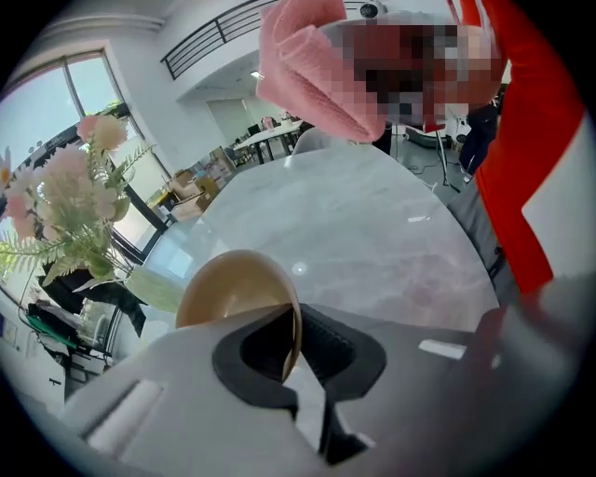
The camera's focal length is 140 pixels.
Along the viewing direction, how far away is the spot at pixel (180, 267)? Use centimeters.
around 33.3 centimeters
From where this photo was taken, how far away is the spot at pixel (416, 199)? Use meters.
around 0.240 meters
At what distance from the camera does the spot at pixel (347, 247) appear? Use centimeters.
around 22.6 centimeters
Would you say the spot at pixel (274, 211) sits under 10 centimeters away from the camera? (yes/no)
no
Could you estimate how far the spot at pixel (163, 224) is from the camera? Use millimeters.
around 2177 millimeters
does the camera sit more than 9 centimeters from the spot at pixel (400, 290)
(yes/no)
yes
